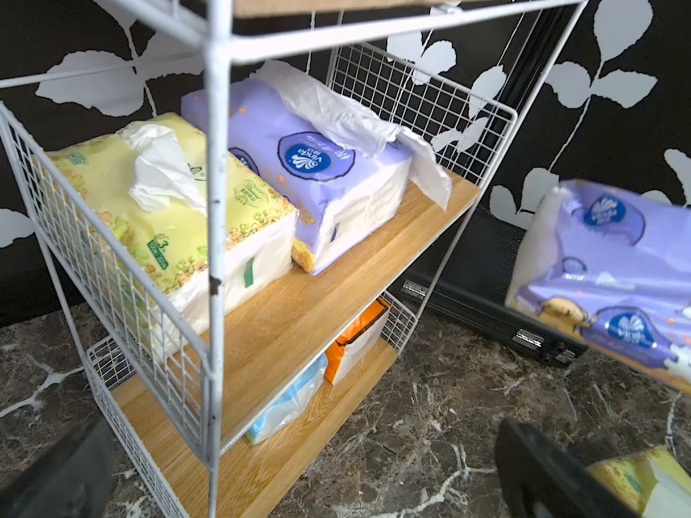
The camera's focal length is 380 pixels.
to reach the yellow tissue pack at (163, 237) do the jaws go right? no
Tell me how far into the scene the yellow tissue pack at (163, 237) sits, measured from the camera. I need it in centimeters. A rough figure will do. Its depth is about 18 centimetres.
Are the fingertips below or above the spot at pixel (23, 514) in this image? In the image, the fingertips are above the spot at pixel (23, 514).
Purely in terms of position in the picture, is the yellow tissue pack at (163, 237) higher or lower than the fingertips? The yellow tissue pack at (163, 237) is higher in the picture.
